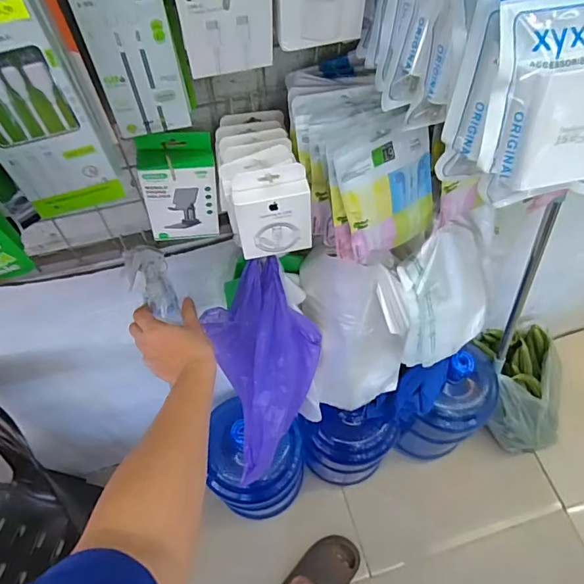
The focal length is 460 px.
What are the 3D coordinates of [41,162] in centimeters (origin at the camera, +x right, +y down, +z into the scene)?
(-19.8, -10.2, 36.5)

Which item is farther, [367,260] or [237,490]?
[237,490]

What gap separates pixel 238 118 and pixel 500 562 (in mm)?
1344

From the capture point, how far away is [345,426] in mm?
1113

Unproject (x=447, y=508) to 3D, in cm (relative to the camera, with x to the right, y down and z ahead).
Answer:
(44.3, 61.7, 132.0)

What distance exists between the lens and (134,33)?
1.183 ft

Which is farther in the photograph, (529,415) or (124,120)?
(529,415)

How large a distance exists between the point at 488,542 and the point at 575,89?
1.376 m

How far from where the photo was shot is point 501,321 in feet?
3.808

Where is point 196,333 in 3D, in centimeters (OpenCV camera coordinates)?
(-12.5, 5.4, 60.4)

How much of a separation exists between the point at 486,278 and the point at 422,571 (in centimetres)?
88.9

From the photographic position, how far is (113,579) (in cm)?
25.6

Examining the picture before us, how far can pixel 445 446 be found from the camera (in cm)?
130.8

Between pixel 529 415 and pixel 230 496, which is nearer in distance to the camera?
pixel 230 496

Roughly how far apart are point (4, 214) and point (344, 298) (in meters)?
0.457

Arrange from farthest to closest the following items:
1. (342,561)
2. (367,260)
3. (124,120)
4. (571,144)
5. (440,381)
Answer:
1. (342,561)
2. (440,381)
3. (367,260)
4. (124,120)
5. (571,144)

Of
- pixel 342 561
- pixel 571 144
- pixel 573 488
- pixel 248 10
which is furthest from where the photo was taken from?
pixel 573 488

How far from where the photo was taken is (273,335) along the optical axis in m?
0.672

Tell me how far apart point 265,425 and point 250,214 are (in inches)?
15.79

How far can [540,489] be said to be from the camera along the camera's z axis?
1343mm

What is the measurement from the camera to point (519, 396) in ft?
4.112

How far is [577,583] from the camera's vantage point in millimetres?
1229

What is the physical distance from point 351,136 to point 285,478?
88.5 cm
